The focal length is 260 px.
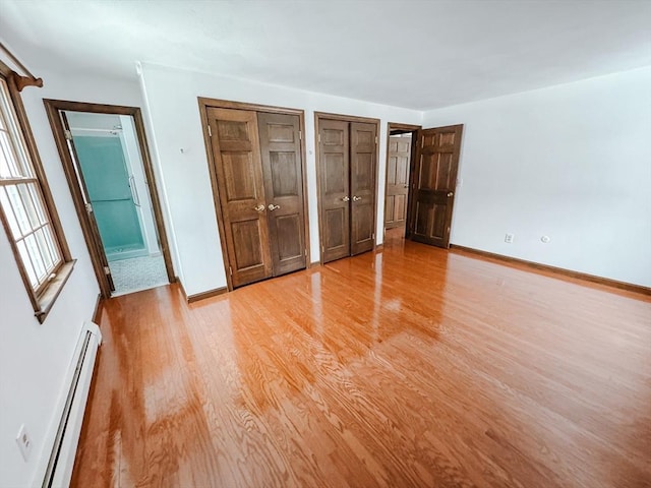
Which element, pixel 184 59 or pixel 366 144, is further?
pixel 366 144

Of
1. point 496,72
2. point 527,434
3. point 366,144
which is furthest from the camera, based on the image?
point 366,144

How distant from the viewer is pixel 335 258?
3990 millimetres

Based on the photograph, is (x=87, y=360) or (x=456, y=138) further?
(x=456, y=138)

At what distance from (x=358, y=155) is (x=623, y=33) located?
8.50 feet

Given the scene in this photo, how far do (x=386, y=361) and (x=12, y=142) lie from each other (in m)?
3.07

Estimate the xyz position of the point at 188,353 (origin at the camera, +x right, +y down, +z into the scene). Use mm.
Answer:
(-1089, 870, 2041)

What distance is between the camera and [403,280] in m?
3.24

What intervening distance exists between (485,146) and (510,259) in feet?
5.61

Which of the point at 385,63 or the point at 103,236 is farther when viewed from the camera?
the point at 103,236

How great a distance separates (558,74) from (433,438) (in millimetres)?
3649

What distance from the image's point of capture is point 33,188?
1923 millimetres

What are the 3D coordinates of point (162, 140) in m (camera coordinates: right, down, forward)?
(-1.51, -0.96, 2.38)

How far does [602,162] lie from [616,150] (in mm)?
142

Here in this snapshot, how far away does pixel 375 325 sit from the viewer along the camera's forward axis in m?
2.32

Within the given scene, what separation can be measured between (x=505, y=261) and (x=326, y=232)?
269 centimetres

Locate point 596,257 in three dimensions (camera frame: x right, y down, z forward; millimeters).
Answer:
(3204, 162, 3031)

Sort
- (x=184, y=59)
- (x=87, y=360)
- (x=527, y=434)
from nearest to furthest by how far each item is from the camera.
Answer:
1. (x=527, y=434)
2. (x=87, y=360)
3. (x=184, y=59)

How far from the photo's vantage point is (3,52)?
164 centimetres

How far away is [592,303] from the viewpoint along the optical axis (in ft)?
8.56

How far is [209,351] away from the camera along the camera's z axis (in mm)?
2059

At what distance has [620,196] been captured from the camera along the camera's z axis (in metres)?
2.80

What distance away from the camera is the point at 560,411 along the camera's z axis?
1489mm
